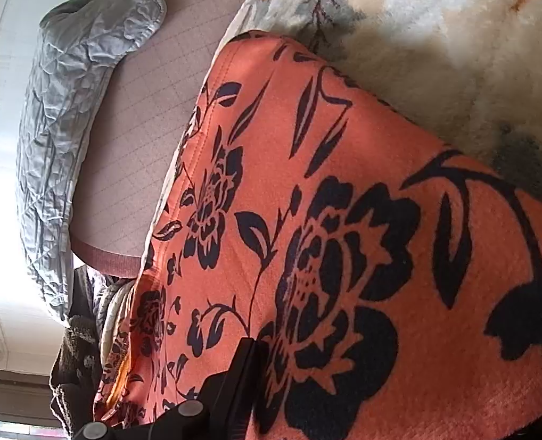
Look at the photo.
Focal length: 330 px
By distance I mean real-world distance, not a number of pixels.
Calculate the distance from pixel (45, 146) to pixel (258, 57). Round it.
15 inches
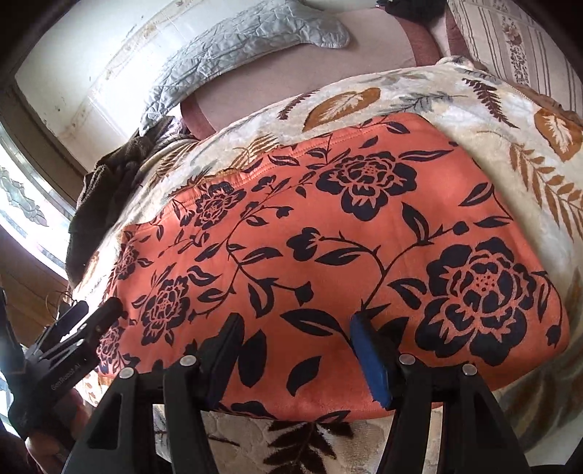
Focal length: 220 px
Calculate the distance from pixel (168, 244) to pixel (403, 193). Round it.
10 inches
